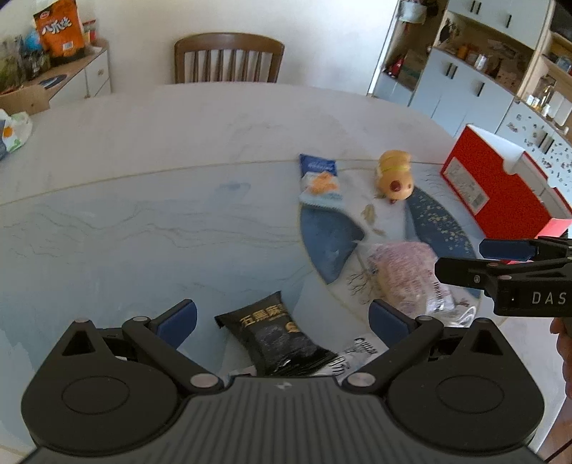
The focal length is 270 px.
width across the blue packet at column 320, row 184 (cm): 4.5
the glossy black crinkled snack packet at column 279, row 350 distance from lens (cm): 15.3
